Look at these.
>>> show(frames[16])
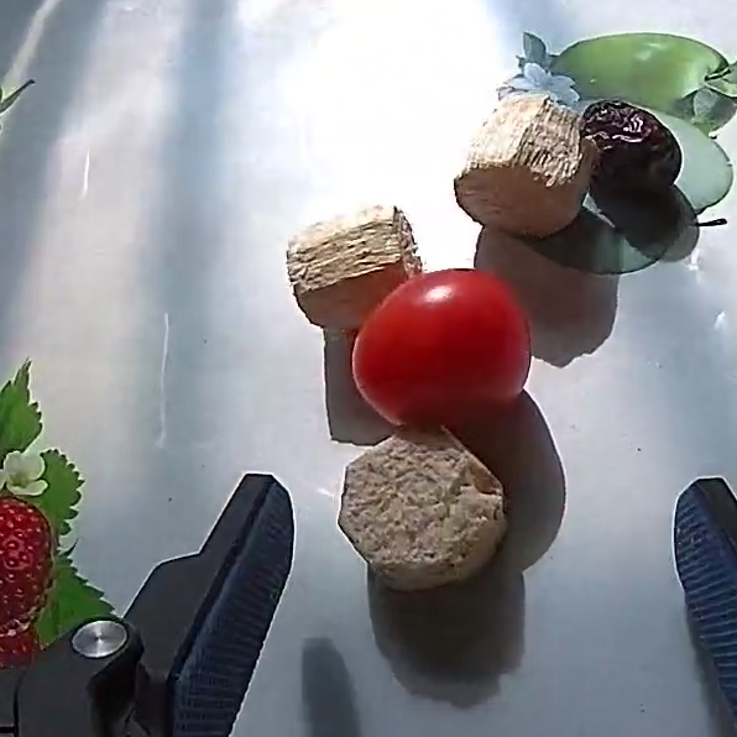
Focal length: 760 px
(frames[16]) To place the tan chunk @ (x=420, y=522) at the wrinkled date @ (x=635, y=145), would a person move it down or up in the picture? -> up
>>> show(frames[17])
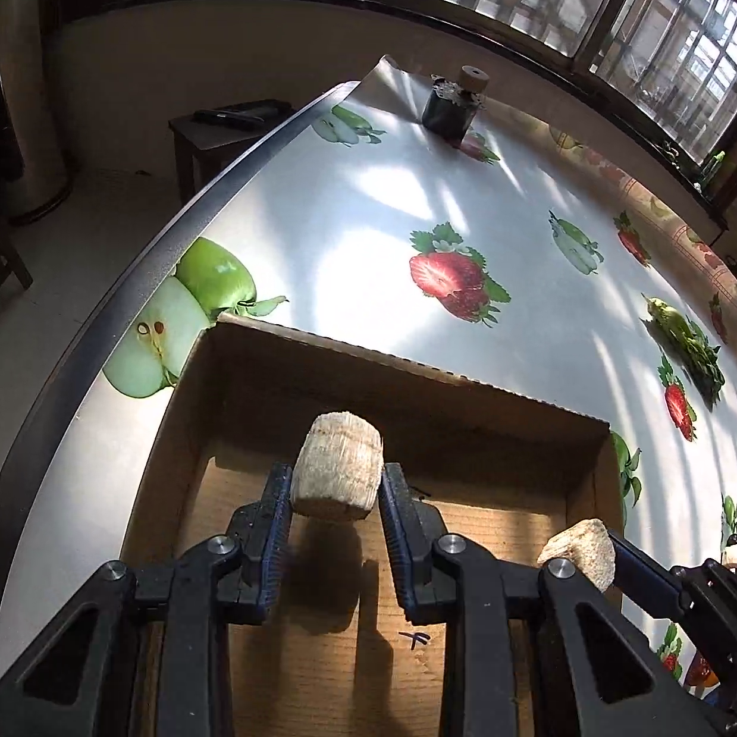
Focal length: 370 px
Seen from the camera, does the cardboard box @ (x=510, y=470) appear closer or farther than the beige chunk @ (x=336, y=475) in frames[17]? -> farther
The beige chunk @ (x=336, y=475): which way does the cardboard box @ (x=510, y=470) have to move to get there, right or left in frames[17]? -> left
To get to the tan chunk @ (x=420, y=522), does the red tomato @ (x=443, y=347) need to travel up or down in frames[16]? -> down
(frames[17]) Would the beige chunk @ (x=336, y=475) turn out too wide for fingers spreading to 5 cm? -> no
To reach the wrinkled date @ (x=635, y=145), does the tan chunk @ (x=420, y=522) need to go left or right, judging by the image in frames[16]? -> right
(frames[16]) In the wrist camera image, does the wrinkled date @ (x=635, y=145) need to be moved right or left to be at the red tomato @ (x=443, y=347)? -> left
